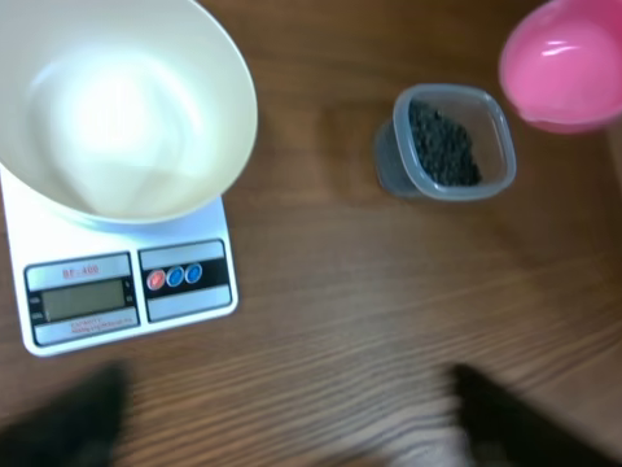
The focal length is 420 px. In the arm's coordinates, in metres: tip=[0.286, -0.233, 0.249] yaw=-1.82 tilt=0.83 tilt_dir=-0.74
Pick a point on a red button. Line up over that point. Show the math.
Red button: at (157, 278)
Spot straight below the gripper: (143, 354)
Offset right in the image: about 0.002 m
Offset up in the image: about 0.055 m
Image right, in the arm's axes = (cos(yaw), sin(yaw)) = (cos(-1.82), sin(-1.82)) = (-0.247, -0.969)
Image up, in the arm's axes = (-sin(yaw), cos(yaw)) = (0.969, -0.247)
Move = offset right * image right + offset up * image up = 0.002 * (-0.247, -0.969) + 0.055 * (0.969, -0.247) = (0.053, -0.016) m
Goal = tip + move = (0.286, -0.233) + (0.053, -0.016) = (0.339, -0.249) m
Distance to move = sqrt(0.053^2 + (-0.016)^2) = 0.055 m
Already lined up (within 0.02 m)? 0.055 >= 0.02, so no
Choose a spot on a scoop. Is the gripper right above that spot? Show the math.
Scoop: at (588, 51)
Spot straight below the gripper: (143, 354)
Offset right in the image: about 0.191 m
Offset up in the image: about 0.169 m
Image right, in the arm's axes = (cos(yaw), sin(yaw)) = (cos(-1.82), sin(-1.82)) = (-0.247, -0.969)
Image up, in the arm's axes = (-sin(yaw), cos(yaw)) = (0.969, -0.247)
Move = offset right * image right + offset up * image up = 0.191 * (-0.247, -0.969) + 0.169 * (0.969, -0.247) = (0.117, -0.227) m
Goal = tip + move = (0.286, -0.233) + (0.117, -0.227) = (0.403, -0.460) m
Distance to move = sqrt(0.117^2 + (-0.227)^2) = 0.255 m
Lined up (within 0.02 m)? 0.255 >= 0.02, so no
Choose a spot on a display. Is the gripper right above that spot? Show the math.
Display: at (79, 300)
Spot straight below the gripper: (143, 354)
Offset right in the image: about -0.048 m
Offset up in the image: about 0.036 m
Image right, in the arm's axes = (cos(yaw), sin(yaw)) = (cos(-1.82), sin(-1.82)) = (-0.247, -0.969)
Image up, in the arm's axes = (-sin(yaw), cos(yaw)) = (0.969, -0.247)
Move = offset right * image right + offset up * image up = -0.048 * (-0.247, -0.969) + 0.036 * (0.969, -0.247) = (0.047, 0.038) m
Goal = tip + move = (0.286, -0.233) + (0.047, 0.038) = (0.333, -0.195) m
Distance to move = sqrt(0.047^2 + 0.038^2) = 0.060 m
Lined up (within 0.02 m)? 0.060 >= 0.02, so no
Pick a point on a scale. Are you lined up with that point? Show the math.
Scale: at (110, 286)
Spot straight below the gripper: (143, 354)
Offset right in the image: about -0.030 m
Offset up in the image: about 0.047 m
Image right, in the arm's axes = (cos(yaw), sin(yaw)) = (cos(-1.82), sin(-1.82)) = (-0.247, -0.969)
Image up, in the arm's axes = (-sin(yaw), cos(yaw)) = (0.969, -0.247)
Move = offset right * image right + offset up * image up = -0.030 * (-0.247, -0.969) + 0.047 * (0.969, -0.247) = (0.053, 0.017) m
Goal = tip + move = (0.286, -0.233) + (0.053, 0.017) = (0.339, -0.216) m
Distance to move = sqrt(0.053^2 + 0.017^2) = 0.056 m
Lined up (within 0.02 m)? 0.056 >= 0.02, so no
